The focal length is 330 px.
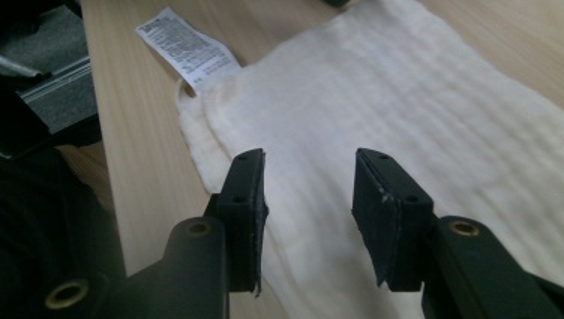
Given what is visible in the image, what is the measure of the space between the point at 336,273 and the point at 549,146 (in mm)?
104

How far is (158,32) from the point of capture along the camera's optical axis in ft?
0.70

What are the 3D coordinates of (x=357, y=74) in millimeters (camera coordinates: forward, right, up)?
(170, 40, 45)

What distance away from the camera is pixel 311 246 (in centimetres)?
13.3

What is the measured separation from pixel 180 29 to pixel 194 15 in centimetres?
1.4

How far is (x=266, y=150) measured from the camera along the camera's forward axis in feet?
0.52

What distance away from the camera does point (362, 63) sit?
17.3 cm

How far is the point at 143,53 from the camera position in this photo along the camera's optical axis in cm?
20.7

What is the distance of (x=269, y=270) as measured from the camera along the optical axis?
13.1cm

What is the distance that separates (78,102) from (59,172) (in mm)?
1073

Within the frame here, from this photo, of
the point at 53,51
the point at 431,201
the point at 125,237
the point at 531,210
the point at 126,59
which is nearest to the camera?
the point at 431,201

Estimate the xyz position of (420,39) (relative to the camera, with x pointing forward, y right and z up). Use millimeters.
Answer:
(173, 74, 64)

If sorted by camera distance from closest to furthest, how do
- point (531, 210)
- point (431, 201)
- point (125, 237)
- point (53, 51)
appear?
point (431, 201)
point (531, 210)
point (125, 237)
point (53, 51)

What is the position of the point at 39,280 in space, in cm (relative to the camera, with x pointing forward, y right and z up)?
(20.3, -15.1, -7.6)

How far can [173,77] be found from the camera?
192mm

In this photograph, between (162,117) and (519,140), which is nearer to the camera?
(519,140)

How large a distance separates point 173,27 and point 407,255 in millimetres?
203

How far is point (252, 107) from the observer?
17.1 cm

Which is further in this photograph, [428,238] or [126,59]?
[126,59]

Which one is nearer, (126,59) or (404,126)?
(404,126)

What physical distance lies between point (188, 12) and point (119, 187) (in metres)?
0.13

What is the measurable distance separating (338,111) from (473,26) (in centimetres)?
8.8

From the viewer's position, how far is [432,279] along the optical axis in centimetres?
6.6
